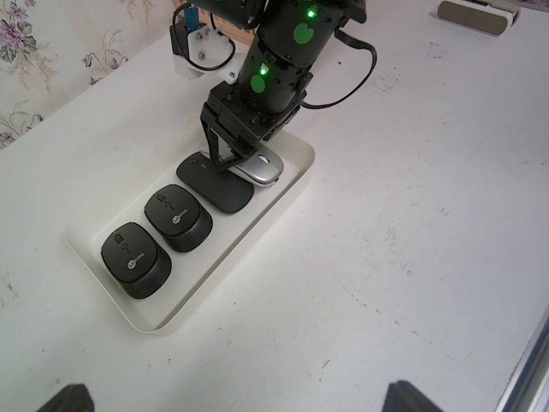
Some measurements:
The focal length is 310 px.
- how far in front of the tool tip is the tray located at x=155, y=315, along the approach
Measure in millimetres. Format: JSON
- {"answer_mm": 193}
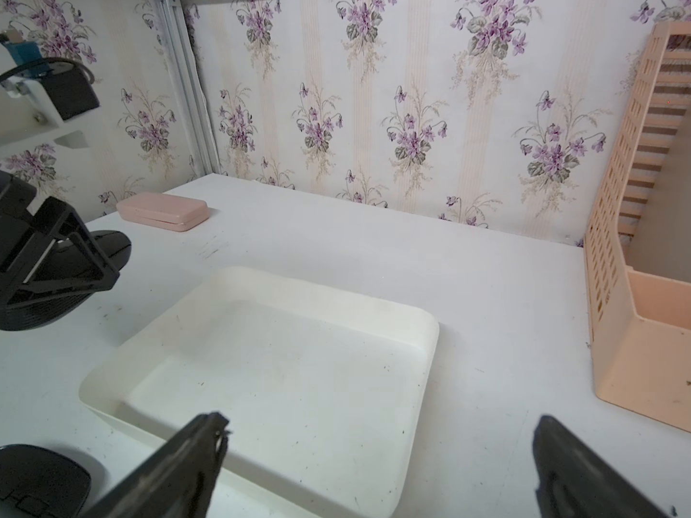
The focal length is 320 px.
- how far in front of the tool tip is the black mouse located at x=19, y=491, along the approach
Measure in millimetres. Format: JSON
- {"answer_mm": 66}
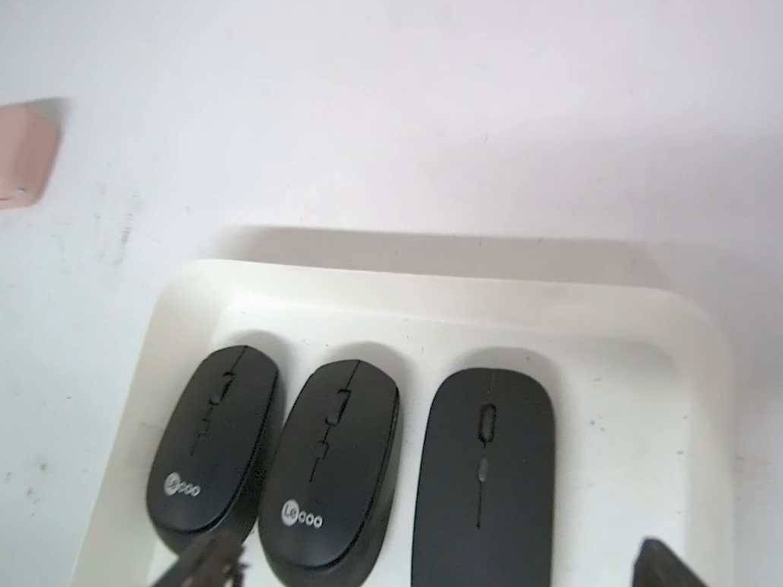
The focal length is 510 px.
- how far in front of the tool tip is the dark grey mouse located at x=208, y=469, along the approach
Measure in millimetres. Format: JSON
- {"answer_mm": 117}
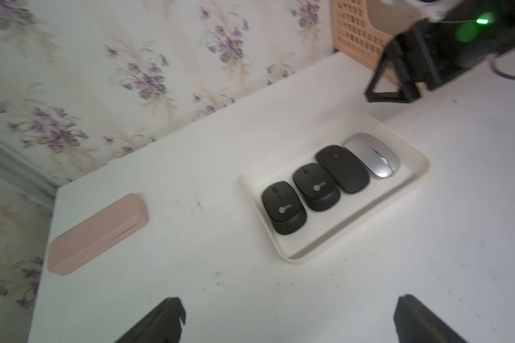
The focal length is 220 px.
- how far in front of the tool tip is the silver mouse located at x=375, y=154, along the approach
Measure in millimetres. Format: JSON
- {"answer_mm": 327}
